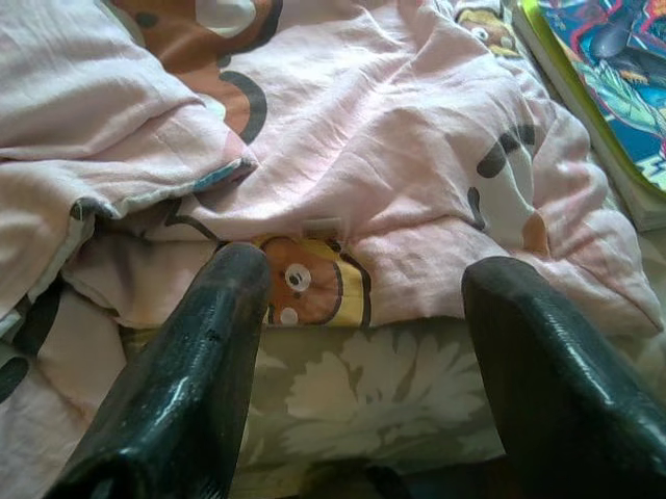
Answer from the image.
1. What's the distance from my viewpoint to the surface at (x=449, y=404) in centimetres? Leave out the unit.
22.2
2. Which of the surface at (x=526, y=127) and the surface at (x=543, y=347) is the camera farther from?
surface at (x=526, y=127)
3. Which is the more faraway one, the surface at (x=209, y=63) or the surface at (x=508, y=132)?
surface at (x=209, y=63)
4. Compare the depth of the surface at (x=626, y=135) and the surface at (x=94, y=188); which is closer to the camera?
surface at (x=94, y=188)
